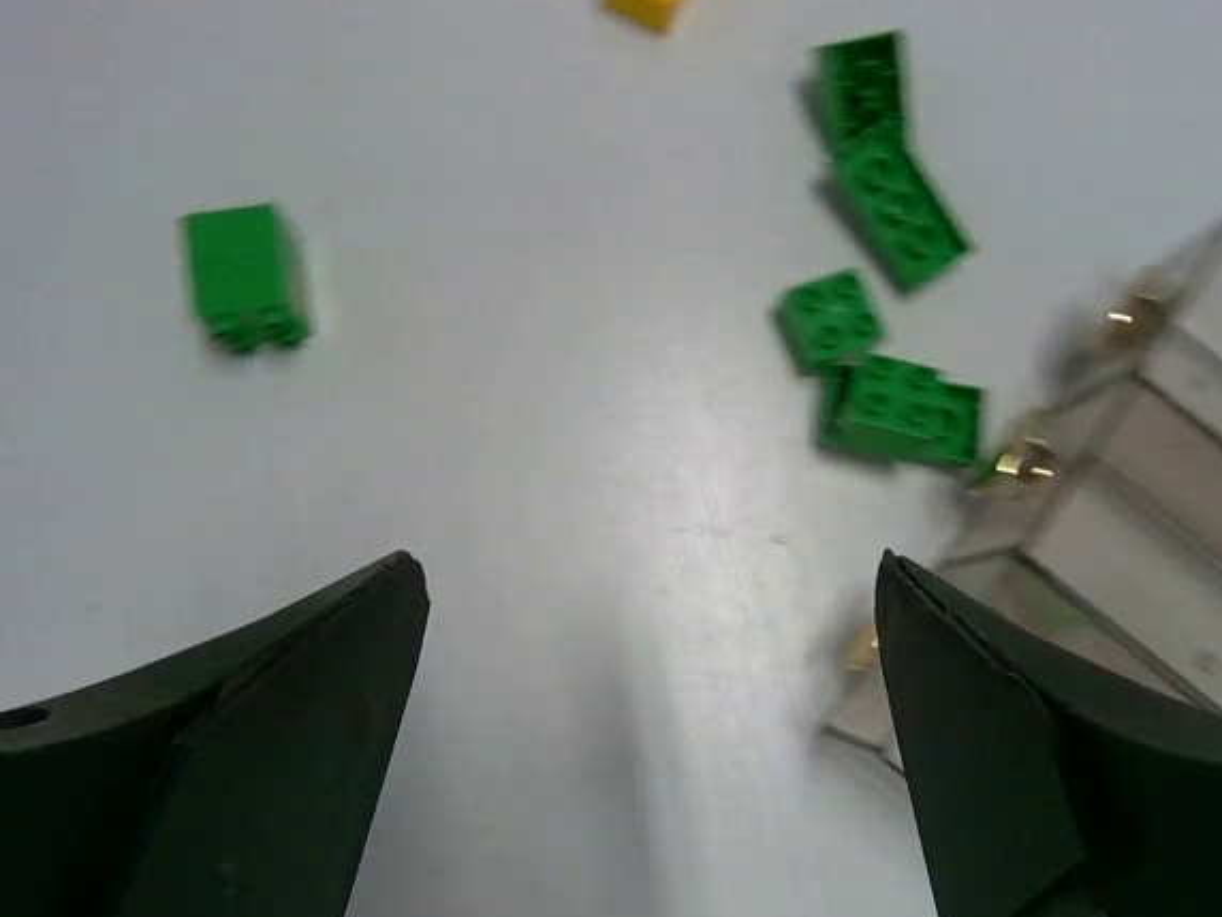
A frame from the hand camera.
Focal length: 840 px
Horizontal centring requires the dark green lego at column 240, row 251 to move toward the right.
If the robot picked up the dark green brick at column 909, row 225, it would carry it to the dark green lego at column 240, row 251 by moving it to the left in the frame.
